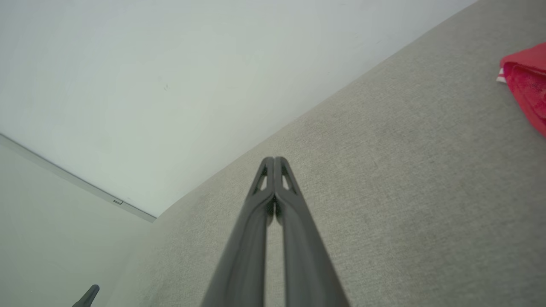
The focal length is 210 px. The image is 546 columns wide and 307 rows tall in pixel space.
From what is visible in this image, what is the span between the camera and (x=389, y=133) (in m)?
0.245

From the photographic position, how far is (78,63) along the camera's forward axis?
1.935 ft

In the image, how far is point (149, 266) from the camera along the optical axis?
465 millimetres

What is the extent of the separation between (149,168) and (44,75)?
0.439m

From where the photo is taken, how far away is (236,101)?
0.631 m

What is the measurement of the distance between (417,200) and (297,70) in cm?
47.2

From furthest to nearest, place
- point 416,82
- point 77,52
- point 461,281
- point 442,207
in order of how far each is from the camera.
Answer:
point 77,52 > point 416,82 > point 442,207 > point 461,281

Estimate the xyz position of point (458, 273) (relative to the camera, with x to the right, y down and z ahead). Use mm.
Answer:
(128, 85, 135)

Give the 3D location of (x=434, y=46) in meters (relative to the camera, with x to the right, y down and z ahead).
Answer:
(0.246, -0.157, 0.306)

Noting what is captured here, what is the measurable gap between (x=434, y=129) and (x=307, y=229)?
0.720 ft

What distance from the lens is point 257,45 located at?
536mm

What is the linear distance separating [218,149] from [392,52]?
1.966ft

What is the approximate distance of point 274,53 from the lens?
1.788 feet

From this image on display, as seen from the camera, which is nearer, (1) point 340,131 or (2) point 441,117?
(2) point 441,117

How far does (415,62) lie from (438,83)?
0.272 feet

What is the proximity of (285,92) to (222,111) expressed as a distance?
0.206 meters

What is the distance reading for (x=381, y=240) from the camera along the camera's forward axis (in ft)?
0.588

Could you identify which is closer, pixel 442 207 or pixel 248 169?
pixel 442 207

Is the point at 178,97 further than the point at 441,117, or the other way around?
the point at 178,97

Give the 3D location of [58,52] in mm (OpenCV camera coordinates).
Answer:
(-623, -285, 574)

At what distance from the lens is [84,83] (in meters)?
0.629

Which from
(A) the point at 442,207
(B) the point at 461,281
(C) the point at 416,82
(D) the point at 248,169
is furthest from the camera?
(D) the point at 248,169

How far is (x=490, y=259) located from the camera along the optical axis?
0.420ft
